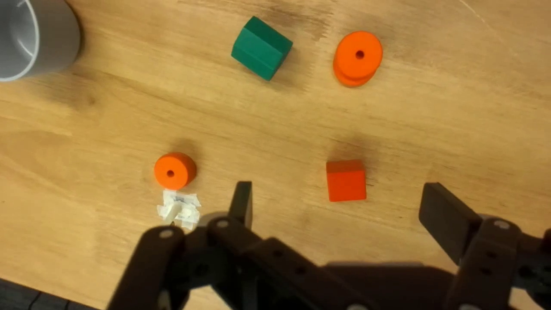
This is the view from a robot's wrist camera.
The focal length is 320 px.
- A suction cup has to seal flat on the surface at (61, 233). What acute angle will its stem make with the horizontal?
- 90 deg
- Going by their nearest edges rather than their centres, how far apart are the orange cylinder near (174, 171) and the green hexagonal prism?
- 10.9 cm
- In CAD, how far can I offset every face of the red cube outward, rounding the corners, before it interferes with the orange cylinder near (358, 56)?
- 6.7 cm
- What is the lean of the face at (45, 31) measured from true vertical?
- 8 deg
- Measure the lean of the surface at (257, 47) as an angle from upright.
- 81 deg
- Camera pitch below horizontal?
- 72 deg
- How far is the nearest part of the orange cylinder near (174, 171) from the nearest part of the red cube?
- 13.0 cm
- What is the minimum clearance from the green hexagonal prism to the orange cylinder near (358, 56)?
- 3.6 cm
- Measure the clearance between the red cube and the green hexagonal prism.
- 9.1 cm
